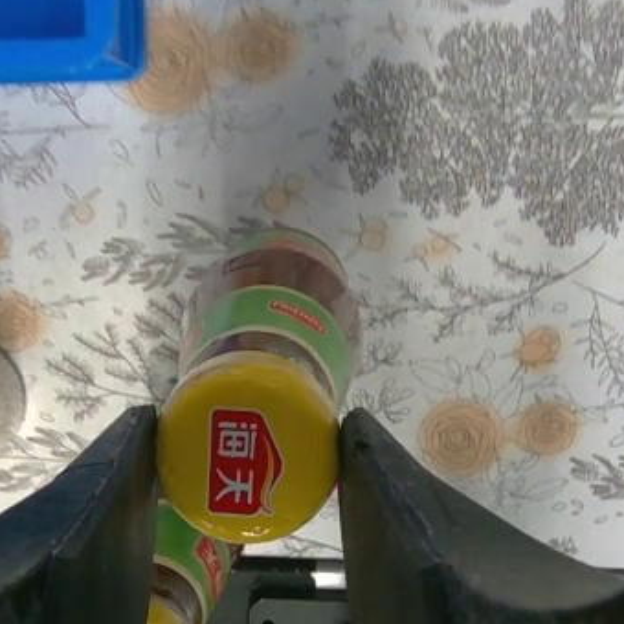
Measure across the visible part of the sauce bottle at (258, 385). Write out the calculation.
Actual size ≈ 3.0 cm
Edge pixels: (179, 371), (342, 400)
Apparent size = √((342 - 179)² + (400 - 371)²) = 166 px
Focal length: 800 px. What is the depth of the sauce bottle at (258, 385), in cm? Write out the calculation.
Depth = focal length · actual size / apparent size = 800 · 3.0 / 166 = 14.5 cm
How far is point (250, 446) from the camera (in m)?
0.135
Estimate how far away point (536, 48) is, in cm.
34.4
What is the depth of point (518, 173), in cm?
35.4
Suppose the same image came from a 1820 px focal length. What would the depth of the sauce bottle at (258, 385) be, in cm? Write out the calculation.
Depth = focal length · actual size / apparent size = 1820 · 3.0 / 166 = 32.9 cm
